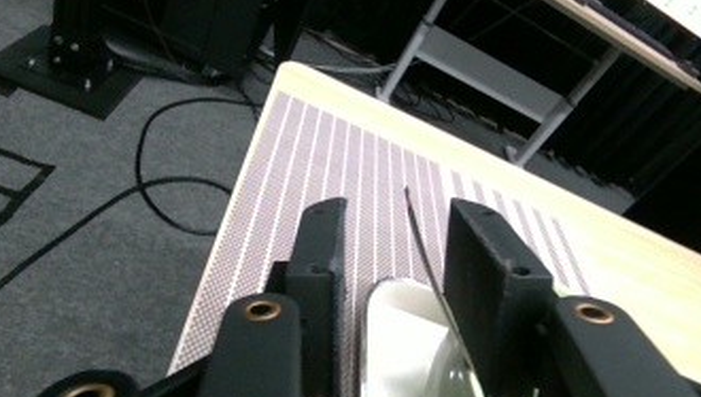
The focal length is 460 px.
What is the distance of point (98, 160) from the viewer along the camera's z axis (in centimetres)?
111.0

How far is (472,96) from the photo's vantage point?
2.461 m

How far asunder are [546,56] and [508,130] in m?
0.523

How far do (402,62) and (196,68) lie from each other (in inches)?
33.56

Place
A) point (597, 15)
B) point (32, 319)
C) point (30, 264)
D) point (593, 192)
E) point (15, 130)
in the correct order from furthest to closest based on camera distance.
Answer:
point (593, 192), point (597, 15), point (15, 130), point (30, 264), point (32, 319)

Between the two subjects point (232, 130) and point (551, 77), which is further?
point (551, 77)

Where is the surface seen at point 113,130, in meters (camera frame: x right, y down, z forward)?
(-0.614, -0.176, 1.204)

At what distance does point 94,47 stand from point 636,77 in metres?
2.337

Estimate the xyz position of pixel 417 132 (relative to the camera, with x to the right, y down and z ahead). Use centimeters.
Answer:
(6.4, -6.2, 43.7)

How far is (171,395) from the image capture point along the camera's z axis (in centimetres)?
6.0

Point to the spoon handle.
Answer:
[421,249]

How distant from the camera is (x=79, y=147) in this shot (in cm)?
111.2

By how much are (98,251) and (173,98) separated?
62.2 cm

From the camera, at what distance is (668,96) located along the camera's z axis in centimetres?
230.3

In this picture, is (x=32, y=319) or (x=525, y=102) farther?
(x=525, y=102)

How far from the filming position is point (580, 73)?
215.5 centimetres

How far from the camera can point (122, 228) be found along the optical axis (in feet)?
3.305

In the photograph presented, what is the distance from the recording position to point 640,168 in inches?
101.58
